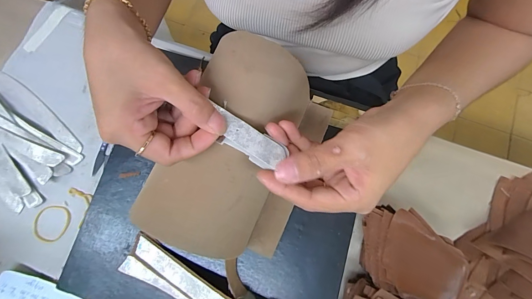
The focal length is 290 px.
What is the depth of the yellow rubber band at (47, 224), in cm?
35.8
